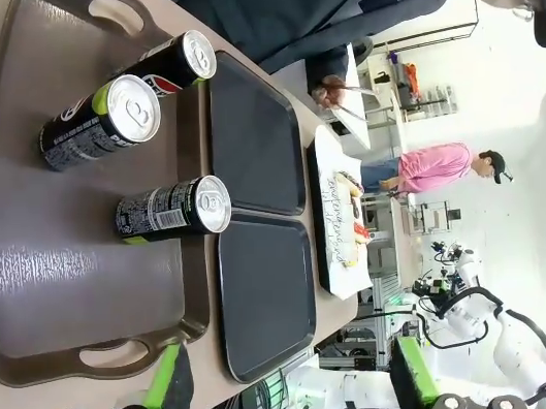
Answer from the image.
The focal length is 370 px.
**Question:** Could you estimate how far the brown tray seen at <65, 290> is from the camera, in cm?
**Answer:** Looks like 30.3 cm.

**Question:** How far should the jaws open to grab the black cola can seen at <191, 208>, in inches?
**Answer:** 1.8 in

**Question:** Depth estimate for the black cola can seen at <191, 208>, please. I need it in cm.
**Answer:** Looks like 30.6 cm.

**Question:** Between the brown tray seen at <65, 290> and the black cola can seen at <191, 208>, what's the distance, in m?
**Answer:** Close to 0.143 m.

